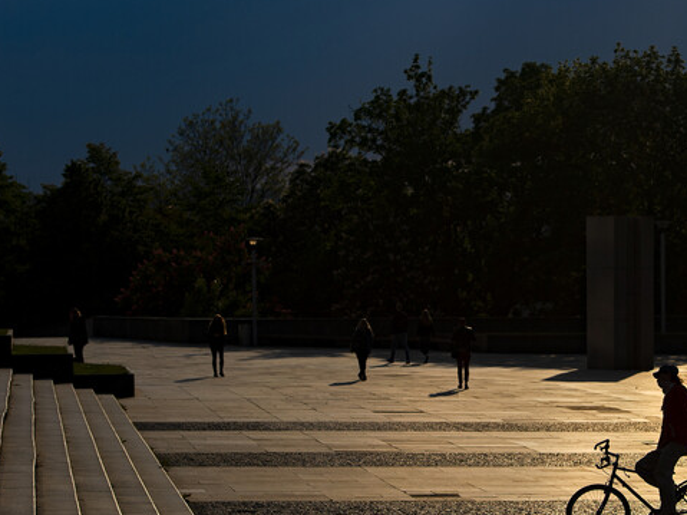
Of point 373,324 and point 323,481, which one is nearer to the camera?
point 323,481

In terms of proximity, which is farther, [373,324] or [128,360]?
[373,324]

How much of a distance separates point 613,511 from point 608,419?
12141mm

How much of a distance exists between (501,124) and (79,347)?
1421 inches

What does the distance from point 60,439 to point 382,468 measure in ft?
13.6

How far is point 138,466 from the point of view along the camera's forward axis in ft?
55.4

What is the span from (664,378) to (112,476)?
21.2 ft

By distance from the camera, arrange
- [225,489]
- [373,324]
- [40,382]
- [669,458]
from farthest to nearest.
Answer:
[373,324] → [40,382] → [225,489] → [669,458]

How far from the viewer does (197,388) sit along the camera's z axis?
104 ft

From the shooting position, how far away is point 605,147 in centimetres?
6086

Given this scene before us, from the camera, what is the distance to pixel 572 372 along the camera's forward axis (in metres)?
39.1

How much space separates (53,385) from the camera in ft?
87.4

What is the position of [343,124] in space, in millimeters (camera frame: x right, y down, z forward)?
(24, -6424, 67116)

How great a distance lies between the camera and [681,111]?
2458 inches

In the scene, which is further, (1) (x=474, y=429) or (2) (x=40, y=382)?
(2) (x=40, y=382)

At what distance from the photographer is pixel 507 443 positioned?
20335mm

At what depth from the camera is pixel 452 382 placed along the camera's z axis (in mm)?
34245

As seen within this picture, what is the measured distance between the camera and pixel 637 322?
132 ft

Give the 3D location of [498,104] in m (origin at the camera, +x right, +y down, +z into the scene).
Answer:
(8.38, -8.29, 74.56)

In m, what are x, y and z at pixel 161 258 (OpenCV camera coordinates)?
(-8.95, 0.09, 68.89)

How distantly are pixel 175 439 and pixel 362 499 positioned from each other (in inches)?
258

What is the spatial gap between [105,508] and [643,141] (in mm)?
50688

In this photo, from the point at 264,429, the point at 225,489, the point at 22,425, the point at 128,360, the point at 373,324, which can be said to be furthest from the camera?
the point at 373,324
